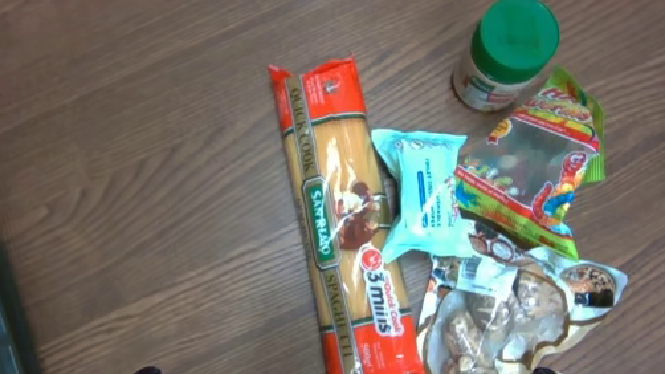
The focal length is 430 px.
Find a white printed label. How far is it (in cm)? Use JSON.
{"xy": [486, 277], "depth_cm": 36.5}
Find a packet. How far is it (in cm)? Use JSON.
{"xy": [521, 174], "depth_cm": 36.5}
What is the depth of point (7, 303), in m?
0.395
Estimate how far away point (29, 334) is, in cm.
39.2
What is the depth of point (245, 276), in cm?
40.1
